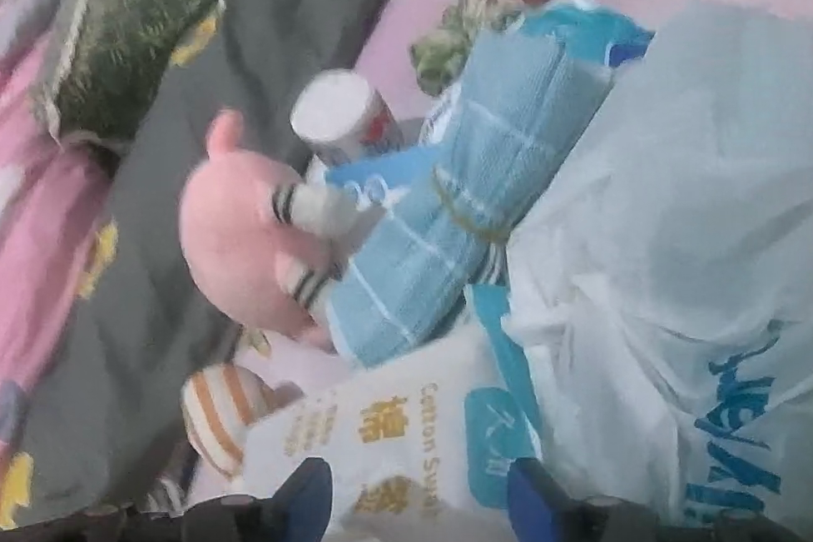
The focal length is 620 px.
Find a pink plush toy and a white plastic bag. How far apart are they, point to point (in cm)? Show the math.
Pink plush toy: pixel (257, 226), depth ≈ 29.1 cm
White plastic bag: pixel (701, 263), depth ≈ 14.0 cm
Gap in the image plane ≈ 14.9 cm
Depth gap = 29.1 - 14.0 = 15.1 cm
Distance = √(gap in the image plane² + depth gap²) = √(14.9² + 15.1²) = 21.2 cm
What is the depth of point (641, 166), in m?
0.147
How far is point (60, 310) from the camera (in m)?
0.444
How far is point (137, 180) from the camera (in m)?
0.417
